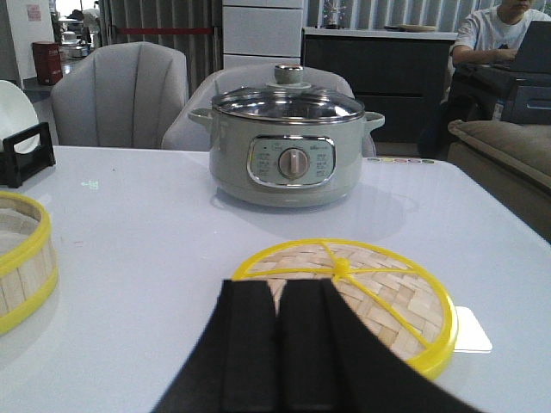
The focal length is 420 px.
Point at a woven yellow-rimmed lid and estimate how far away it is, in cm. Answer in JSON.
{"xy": [399, 300], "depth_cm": 38.7}
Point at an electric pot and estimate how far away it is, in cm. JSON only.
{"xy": [287, 141], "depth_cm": 56.3}
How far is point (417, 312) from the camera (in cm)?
37.9
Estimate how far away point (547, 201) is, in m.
1.166
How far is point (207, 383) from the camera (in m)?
0.076
